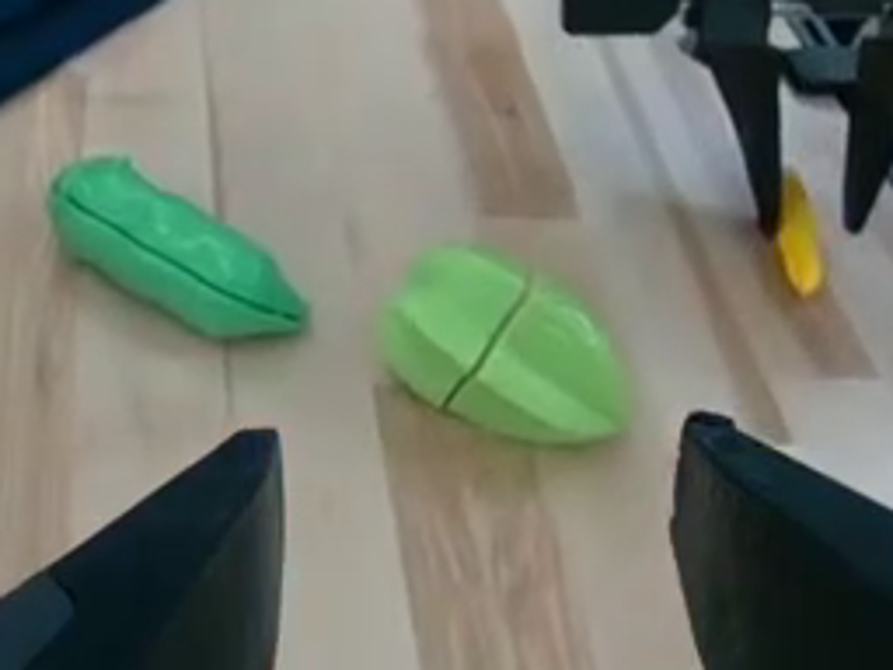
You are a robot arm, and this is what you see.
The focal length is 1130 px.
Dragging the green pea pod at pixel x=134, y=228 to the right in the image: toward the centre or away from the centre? toward the centre
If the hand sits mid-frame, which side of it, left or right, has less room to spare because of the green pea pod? left
